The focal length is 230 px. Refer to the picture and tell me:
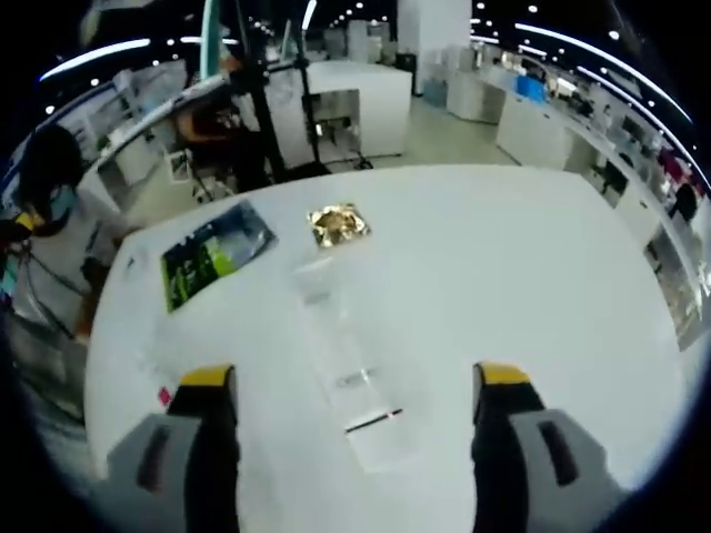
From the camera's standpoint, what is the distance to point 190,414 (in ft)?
0.180

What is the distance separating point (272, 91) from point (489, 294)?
1596 mm

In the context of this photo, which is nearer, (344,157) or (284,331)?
(284,331)

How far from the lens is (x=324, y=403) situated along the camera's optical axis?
0.496ft

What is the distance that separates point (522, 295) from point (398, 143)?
177.4cm

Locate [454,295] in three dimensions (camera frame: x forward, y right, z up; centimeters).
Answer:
(20.4, 9.3, -2.9)

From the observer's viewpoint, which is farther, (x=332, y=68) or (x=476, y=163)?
(x=476, y=163)

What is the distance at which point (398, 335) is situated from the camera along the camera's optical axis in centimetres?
18.3

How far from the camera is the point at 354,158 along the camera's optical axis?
1701 mm

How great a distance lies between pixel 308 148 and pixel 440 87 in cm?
271.2

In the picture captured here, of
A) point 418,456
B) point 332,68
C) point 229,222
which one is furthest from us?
point 332,68

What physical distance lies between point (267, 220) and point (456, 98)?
341.7 cm

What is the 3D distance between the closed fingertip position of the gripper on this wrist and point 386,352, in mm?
52

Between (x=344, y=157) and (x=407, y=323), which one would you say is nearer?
(x=407, y=323)

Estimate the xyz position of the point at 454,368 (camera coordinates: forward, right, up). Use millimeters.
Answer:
(163, 80, -84)

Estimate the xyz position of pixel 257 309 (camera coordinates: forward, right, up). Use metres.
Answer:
(0.201, -0.092, -0.042)

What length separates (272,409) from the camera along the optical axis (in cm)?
14.7

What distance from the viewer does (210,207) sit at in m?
0.304

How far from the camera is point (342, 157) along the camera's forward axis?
1682 millimetres

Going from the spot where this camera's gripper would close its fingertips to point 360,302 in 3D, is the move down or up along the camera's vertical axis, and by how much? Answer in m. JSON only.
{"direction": "up", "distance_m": 0.022}

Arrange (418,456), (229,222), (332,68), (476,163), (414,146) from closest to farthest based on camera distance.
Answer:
(418,456), (229,222), (332,68), (476,163), (414,146)

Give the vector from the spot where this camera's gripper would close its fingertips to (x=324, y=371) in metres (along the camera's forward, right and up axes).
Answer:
(0.039, -0.035, -0.028)

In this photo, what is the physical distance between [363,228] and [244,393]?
0.207 metres

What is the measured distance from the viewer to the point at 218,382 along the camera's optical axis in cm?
7.8

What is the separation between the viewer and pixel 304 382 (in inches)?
6.36

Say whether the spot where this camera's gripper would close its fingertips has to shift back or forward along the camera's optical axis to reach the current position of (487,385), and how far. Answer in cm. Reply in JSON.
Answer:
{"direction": "back", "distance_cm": 5.4}

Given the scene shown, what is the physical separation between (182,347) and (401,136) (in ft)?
6.143
